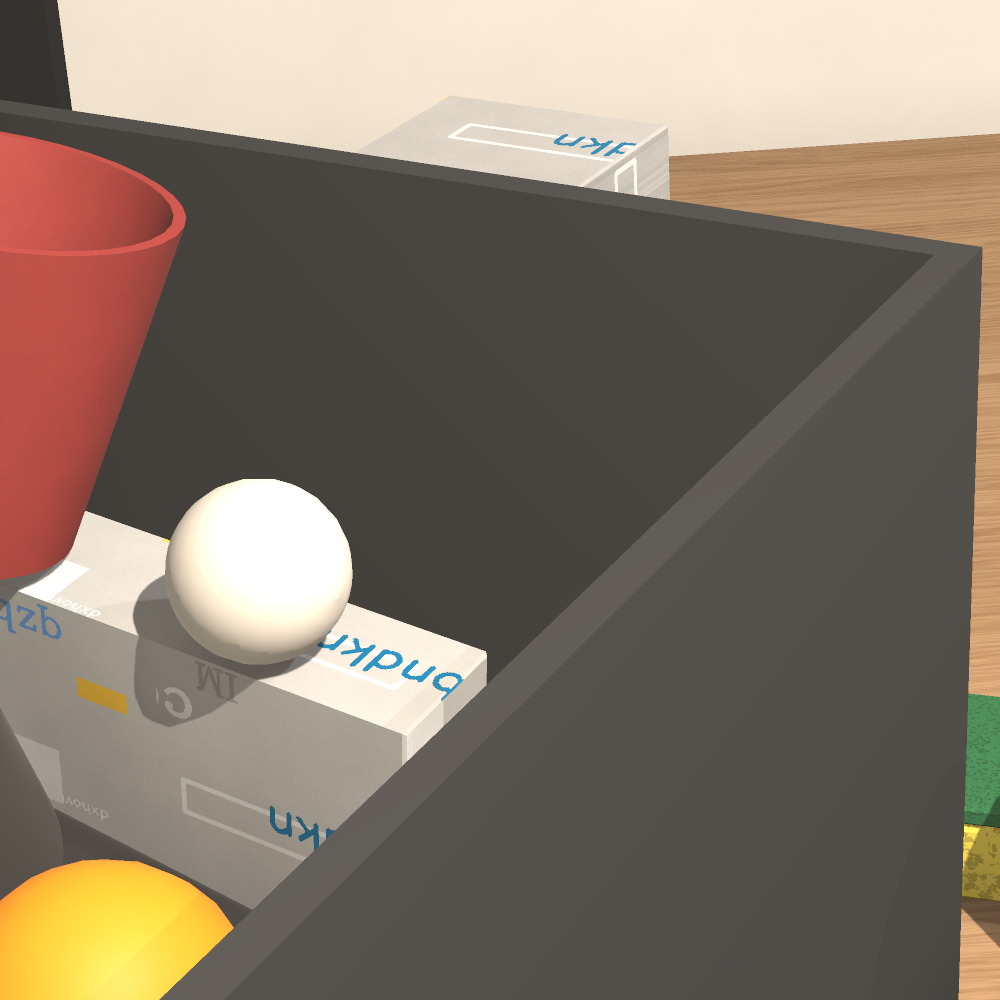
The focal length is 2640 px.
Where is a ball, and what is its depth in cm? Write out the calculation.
Location: (258, 571)
Opposite edges: (165, 572), (351, 572)
Size in pixels = 351 - 165 = 186 px
Physical size ~ 4.2 cm
Distance = focal length * physical size / size in pixels = 2640 * 4.2 / 186 = 59.6 cm
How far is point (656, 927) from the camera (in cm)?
51.5
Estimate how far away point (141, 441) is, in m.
0.762
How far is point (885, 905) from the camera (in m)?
0.639
